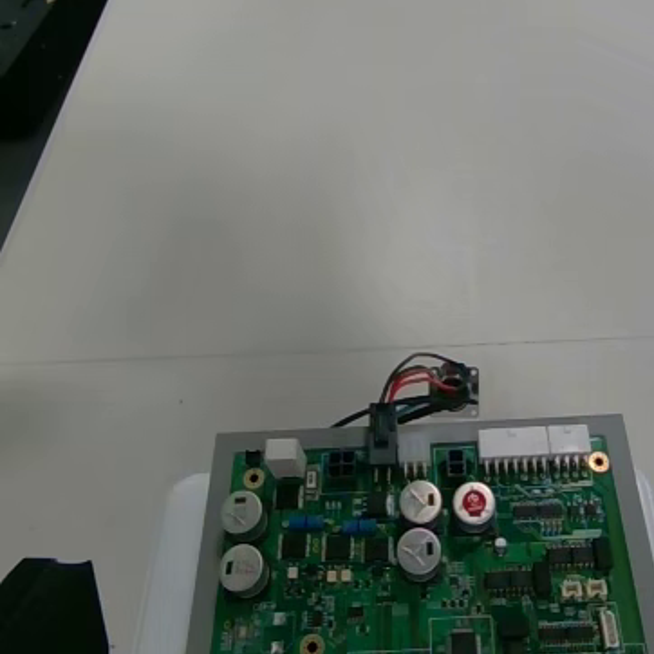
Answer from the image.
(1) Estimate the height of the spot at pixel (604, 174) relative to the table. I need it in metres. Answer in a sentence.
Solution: It's 0.000 m up.
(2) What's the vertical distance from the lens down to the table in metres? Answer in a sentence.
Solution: The camera is at 0.464 m.
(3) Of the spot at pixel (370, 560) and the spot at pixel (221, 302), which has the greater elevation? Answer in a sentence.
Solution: It's the spot at pixel (370, 560).
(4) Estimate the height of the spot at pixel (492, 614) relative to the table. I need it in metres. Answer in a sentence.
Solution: Its height is 0.142 m.
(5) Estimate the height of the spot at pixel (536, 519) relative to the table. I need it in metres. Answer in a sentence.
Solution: Its height is 0.146 m.
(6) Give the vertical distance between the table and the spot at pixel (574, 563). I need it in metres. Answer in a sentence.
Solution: It's 0.146 m up.
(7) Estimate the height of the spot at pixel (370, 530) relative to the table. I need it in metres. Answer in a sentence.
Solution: Its height is 0.146 m.
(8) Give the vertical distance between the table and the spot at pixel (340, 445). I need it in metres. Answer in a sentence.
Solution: Its height is 0.147 m.
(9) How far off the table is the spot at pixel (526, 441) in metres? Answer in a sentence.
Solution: Its height is 0.156 m.
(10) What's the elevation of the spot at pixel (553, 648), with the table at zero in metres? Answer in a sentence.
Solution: Its height is 0.142 m.
